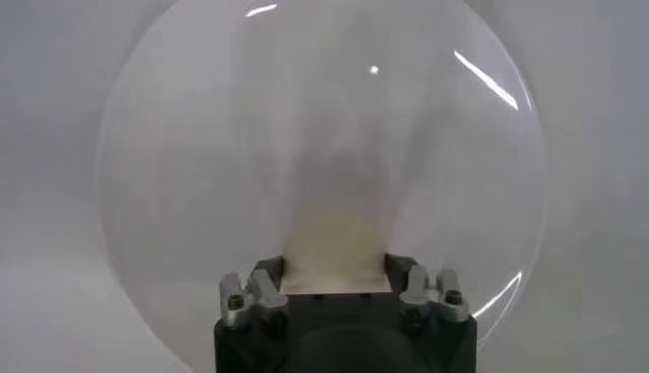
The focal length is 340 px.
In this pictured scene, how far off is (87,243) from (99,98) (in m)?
0.108

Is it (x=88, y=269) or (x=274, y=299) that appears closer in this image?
(x=274, y=299)

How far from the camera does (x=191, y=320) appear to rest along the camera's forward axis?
234 mm

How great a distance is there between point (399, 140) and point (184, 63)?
165 mm

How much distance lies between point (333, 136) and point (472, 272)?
15.0 cm

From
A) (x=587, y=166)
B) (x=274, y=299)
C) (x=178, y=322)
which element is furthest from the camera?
(x=587, y=166)

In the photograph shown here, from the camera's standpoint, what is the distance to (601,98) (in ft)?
0.901

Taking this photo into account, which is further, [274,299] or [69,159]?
[69,159]

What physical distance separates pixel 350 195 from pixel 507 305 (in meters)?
0.150

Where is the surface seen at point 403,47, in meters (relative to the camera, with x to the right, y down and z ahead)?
(0.057, -0.110, 0.251)

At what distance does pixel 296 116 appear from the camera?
25.1cm

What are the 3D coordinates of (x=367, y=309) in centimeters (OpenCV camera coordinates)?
(1.9, 5.4, 15.4)

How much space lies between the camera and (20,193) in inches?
9.51

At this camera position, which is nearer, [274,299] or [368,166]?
[274,299]

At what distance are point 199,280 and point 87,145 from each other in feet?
0.427

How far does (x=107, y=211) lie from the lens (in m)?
0.223

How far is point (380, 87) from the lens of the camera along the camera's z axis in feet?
0.834

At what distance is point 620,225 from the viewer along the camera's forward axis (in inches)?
10.71

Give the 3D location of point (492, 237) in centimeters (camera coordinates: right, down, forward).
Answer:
(12.8, 3.5, 25.8)

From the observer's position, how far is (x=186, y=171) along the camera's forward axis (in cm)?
24.1

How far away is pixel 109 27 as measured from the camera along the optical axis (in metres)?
0.249

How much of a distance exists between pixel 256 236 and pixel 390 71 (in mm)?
161

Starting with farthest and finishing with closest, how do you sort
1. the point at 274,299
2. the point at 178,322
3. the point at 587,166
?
the point at 587,166 → the point at 178,322 → the point at 274,299
